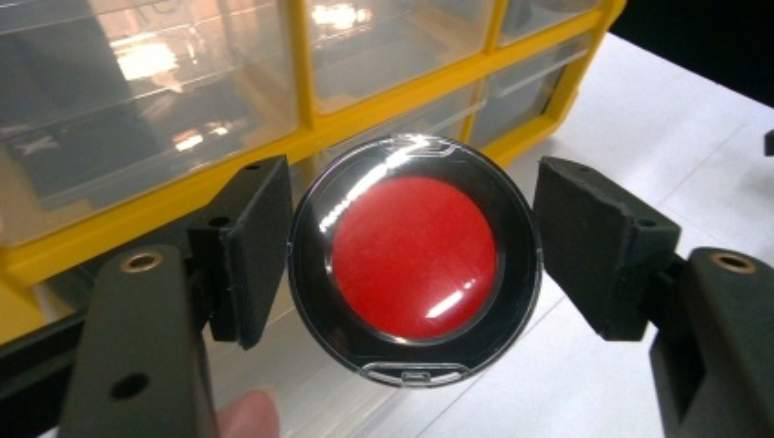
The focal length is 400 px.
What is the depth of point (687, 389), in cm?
6.6
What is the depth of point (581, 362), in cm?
24.5
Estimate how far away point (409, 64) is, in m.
0.200
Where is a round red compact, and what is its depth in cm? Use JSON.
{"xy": [415, 256], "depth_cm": 8.9}
